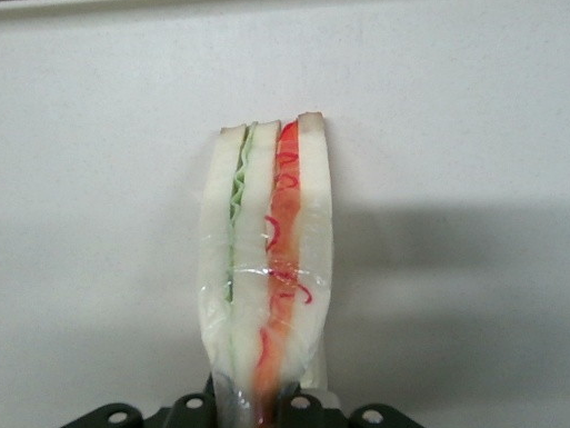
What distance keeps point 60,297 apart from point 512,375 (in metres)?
0.237

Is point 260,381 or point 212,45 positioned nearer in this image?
point 260,381

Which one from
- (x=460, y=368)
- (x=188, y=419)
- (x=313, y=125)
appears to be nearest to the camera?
(x=188, y=419)

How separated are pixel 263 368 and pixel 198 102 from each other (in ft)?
0.423

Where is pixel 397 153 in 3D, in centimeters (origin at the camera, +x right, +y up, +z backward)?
(5.2, 2.8, -19.9)

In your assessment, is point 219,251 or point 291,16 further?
point 291,16

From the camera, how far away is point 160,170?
0.690 ft

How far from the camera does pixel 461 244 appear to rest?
0.665 ft

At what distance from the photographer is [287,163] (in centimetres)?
17.4

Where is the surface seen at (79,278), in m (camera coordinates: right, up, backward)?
(-0.107, -0.034, -0.224)

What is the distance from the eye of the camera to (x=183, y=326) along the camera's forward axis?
0.732 feet

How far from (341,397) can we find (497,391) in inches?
3.12

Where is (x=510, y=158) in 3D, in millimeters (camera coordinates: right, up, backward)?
(103, 25, -194)

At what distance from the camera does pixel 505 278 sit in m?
0.204

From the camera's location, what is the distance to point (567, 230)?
19.7 centimetres

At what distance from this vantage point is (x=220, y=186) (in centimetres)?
16.9

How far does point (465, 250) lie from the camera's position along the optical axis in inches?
7.99

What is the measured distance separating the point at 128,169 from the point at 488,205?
0.172 m

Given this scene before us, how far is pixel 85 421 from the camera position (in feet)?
0.354

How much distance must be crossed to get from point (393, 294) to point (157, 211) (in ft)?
0.405

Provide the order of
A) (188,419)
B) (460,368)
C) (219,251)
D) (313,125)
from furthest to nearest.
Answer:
1. (460,368)
2. (313,125)
3. (219,251)
4. (188,419)

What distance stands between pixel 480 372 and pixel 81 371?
0.694 ft
